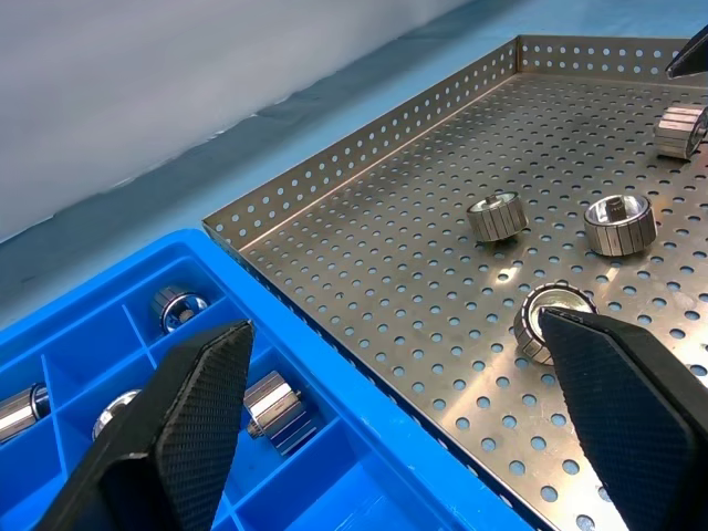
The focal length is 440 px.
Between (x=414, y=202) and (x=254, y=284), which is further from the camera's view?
(x=414, y=202)

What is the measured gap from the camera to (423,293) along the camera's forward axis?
0.28 metres

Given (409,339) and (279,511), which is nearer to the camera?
(279,511)

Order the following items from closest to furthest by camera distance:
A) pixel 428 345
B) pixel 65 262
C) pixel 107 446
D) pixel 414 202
pixel 107 446
pixel 428 345
pixel 414 202
pixel 65 262

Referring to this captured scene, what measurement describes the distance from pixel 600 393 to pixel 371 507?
0.15 metres

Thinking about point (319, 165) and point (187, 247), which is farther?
point (319, 165)

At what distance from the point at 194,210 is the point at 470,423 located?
40.5 cm

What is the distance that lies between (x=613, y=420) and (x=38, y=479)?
0.899ft

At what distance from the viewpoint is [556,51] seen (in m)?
0.47

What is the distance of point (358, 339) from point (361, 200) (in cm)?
15.5

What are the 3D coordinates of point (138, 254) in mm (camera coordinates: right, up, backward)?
(-142, 9, -286)

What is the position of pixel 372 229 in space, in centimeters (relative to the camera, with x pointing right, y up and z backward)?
(1.4, 3.0, -34.3)

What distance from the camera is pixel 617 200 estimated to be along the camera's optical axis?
25.9cm

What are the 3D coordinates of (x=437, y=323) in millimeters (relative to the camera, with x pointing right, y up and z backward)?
(49, -33, -257)

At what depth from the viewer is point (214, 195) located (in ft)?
1.69

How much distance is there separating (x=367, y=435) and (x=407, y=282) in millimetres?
130

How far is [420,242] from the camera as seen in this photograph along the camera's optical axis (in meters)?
0.32

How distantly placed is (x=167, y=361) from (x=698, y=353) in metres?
0.24

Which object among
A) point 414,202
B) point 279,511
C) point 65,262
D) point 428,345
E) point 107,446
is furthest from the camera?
point 65,262

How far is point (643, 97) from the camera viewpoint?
0.40m

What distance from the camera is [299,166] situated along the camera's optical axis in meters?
0.38

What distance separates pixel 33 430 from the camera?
217 millimetres

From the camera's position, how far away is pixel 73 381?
0.864 ft
